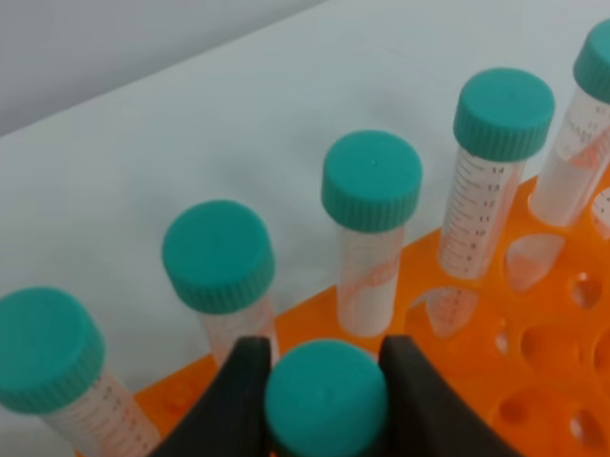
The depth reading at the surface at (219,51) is 34 centimeters.
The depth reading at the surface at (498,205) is 15 centimeters.
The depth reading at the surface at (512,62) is 33 centimeters.
